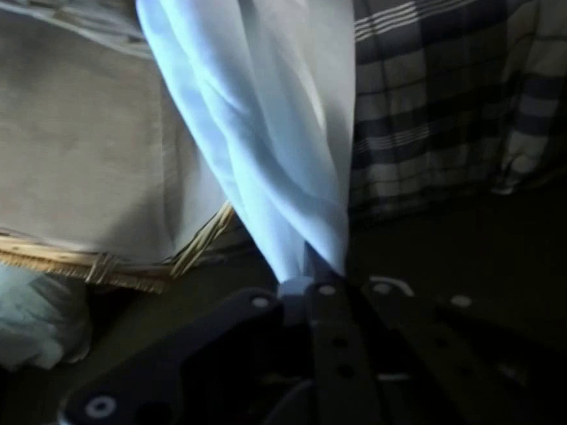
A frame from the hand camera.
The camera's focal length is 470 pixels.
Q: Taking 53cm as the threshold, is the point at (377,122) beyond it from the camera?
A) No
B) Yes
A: B)
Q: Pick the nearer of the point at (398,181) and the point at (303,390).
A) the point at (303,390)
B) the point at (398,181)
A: A)
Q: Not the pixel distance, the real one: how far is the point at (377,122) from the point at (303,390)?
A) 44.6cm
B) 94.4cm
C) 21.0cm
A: B)
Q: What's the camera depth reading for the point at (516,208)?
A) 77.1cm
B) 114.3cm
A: B)
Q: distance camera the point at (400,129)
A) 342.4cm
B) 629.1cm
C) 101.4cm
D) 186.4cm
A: C)
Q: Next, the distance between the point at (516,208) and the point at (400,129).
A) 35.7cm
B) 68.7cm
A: A)
